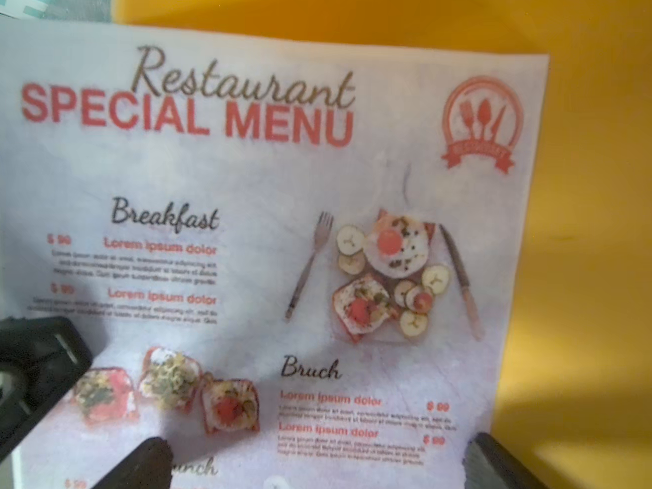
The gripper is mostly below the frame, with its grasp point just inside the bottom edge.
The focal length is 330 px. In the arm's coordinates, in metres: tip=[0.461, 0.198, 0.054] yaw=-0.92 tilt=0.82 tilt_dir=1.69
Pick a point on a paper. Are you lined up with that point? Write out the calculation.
Paper: pixel (196, 159)
Where the gripper would land if lowered straight down: (330, 455)
Error right in the image ≈ -0.024 m
Error up in the image ≈ 0.079 m
Image right, in the arm's axes = (cos(yaw), sin(yaw)) = (cos(-0.92), sin(-0.92)) = (0.606, -0.796)
Image up, in the arm's axes = (-sin(yaw), cos(yaw)) = (0.796, 0.606)
Move = error right · image right + error up · image up = -0.024 · (0.606, -0.796) + 0.079 · (0.796, 0.606) = (0.048, 0.067) m
Goal = tip + move = (0.461, 0.198) + (0.048, 0.067) = (0.509, 0.265) m
Length of the move = √(0.048² + 0.067²) = 0.082 m
Lined up (within 0.02 m)? 0.082 ≥ 0.02, so no
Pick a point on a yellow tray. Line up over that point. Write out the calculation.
Yellow tray: pixel (650, 395)
Where the gripper would land if lowered straight down: (330, 455)
Error right in the image ≈ 0.067 m
Error up in the image ≈ 0.027 m
Image right, in the arm's axes = (cos(yaw), sin(yaw)) = (cos(-0.92), sin(-0.92)) = (0.606, -0.796)
Image up, in the arm's axes = (-sin(yaw), cos(yaw)) = (0.796, 0.606)
Move = error right · image right + error up · image up = 0.067 · (0.606, -0.796) + 0.027 · (0.796, 0.606) = (0.062, -0.037) m
Goal = tip + move = (0.461, 0.198) + (0.062, -0.037) = (0.523, 0.161) m
Length of the move = √(0.062² + (-0.037)²) = 0.072 m
Lined up before the move (within 0.02 m)? 0.072 ≥ 0.02, so no
